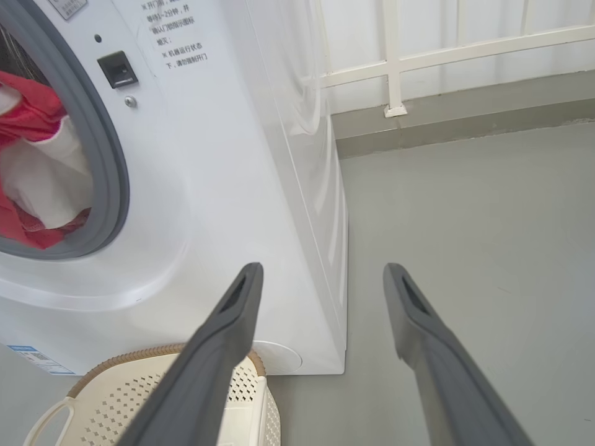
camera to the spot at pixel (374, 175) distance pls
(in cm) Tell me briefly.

Somewhere near 86.0 cm.

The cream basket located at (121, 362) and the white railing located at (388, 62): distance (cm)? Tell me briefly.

Looks like 98.5 cm.

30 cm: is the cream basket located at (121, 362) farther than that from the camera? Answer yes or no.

yes

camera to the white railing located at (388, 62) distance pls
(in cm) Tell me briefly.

Approximately 90.7 cm.

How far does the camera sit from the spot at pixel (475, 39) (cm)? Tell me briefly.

Roughly 87.2 cm.

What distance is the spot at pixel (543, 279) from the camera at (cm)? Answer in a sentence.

Its depth is about 47.7 cm.

